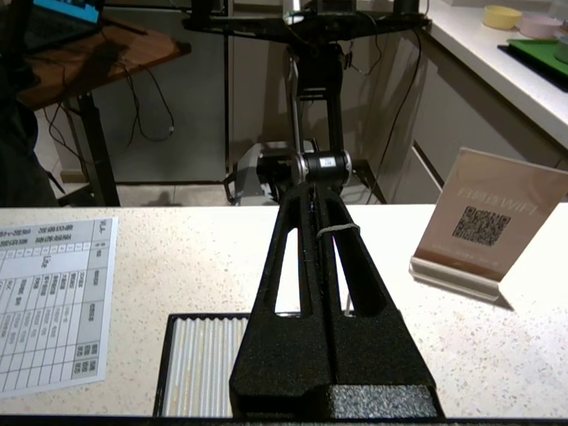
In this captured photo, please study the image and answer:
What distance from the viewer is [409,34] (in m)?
1.41

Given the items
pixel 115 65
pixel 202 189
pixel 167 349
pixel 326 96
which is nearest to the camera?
pixel 167 349

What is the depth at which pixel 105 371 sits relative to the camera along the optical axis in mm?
323

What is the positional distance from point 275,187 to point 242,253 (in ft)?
3.46

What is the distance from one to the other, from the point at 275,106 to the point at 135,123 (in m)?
0.60

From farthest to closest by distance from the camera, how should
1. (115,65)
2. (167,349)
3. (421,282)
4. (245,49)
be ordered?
(245,49) → (115,65) → (421,282) → (167,349)

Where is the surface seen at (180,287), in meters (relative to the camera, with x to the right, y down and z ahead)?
(-0.108, 0.078, 0.398)

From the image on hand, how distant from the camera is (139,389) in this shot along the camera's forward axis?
0.32 meters

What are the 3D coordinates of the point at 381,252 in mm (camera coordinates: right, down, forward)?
(118, 49, 469)

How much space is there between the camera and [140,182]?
5.994 feet

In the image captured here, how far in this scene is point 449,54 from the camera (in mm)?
1194

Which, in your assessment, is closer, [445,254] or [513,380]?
[513,380]

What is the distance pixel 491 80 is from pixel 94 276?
1023 mm

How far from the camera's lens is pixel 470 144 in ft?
3.65

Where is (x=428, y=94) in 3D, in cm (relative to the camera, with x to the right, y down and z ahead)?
(49.7, -40.5, 132.7)

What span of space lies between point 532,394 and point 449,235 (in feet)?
0.54

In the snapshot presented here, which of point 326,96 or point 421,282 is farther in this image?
point 326,96

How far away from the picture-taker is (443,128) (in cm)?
124.6

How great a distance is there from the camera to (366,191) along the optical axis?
1877 millimetres

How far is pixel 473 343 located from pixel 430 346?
0.151ft

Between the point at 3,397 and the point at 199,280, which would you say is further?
the point at 199,280

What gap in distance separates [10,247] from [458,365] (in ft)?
1.58

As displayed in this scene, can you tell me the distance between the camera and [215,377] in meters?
0.18
